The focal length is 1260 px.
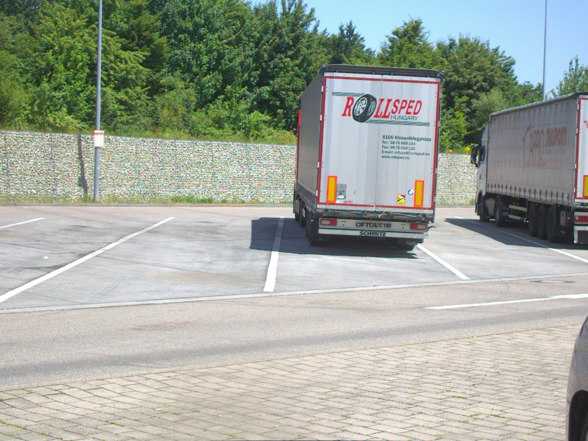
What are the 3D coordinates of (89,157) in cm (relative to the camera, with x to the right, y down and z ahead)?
(-789, -241, 4847)

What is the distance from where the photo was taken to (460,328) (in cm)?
1400

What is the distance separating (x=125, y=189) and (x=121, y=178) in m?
0.49

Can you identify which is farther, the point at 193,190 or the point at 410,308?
the point at 193,190

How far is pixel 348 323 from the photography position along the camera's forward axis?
47.4 ft

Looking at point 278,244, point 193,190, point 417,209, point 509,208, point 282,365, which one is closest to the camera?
point 282,365

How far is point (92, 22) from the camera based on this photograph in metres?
52.3

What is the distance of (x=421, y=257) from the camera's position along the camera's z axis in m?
27.0

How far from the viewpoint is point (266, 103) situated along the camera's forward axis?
59.3 metres

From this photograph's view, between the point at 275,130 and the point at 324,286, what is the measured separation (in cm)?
3788

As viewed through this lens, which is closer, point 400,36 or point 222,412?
point 222,412

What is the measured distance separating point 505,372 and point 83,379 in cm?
328

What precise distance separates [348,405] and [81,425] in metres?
1.85

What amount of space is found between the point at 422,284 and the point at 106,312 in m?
7.23

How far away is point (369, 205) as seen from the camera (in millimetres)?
26633

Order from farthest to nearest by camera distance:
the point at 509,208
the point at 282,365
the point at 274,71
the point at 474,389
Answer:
1. the point at 274,71
2. the point at 509,208
3. the point at 282,365
4. the point at 474,389

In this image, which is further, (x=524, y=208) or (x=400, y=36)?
(x=400, y=36)

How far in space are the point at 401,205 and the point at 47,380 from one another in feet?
57.6

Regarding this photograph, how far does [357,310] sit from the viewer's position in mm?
16182

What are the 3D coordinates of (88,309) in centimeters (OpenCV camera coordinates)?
(-262, 113, 1603)

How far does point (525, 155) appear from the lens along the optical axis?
40464 millimetres

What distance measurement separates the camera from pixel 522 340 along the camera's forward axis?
11816mm

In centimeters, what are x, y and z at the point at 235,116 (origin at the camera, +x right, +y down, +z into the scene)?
(-262, -463, 5637)
